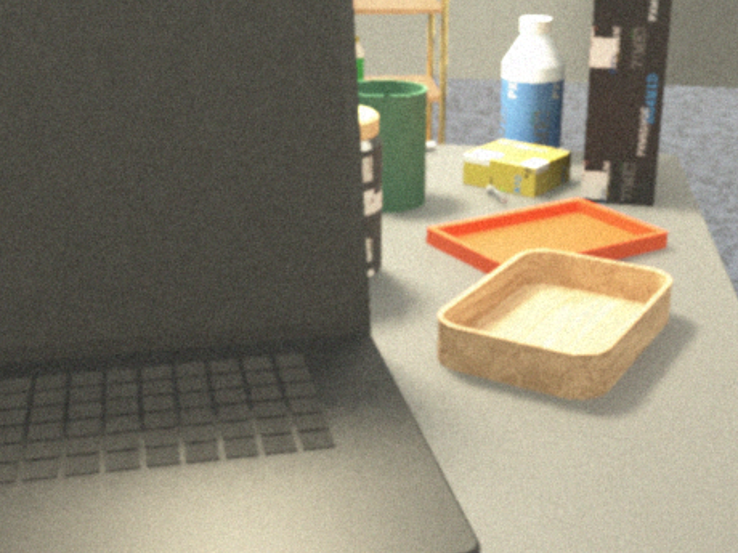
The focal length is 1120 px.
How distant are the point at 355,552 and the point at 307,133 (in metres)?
0.28

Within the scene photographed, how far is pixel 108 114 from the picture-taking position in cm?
65.3

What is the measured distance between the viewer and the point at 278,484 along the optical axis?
1.743 ft

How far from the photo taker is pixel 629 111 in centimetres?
95.3

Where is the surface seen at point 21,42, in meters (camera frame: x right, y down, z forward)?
(-0.197, -0.133, 0.640)

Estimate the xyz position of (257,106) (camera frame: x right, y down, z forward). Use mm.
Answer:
(-66, -101, 669)

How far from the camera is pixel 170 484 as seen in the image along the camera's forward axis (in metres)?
0.53

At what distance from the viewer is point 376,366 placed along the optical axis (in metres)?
0.65

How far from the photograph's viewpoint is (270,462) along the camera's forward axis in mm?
550

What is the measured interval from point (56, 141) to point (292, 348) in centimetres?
18.1

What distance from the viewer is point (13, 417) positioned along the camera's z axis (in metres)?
0.59

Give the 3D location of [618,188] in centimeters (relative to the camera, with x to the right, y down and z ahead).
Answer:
(21.9, -7.7, 97.8)

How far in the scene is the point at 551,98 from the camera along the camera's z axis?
1080 millimetres

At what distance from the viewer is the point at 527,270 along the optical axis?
78.9 cm

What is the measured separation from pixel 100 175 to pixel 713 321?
1.325 ft
